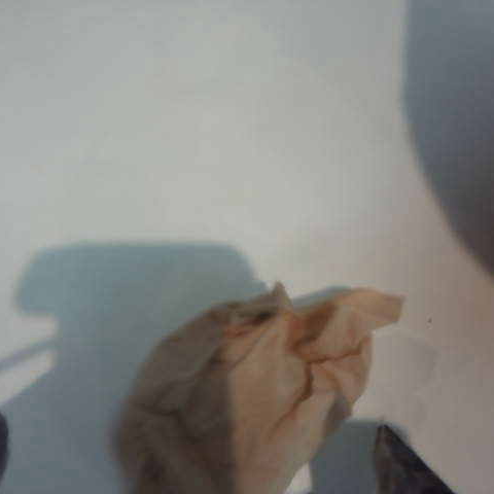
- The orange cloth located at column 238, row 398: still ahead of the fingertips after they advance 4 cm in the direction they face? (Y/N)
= N
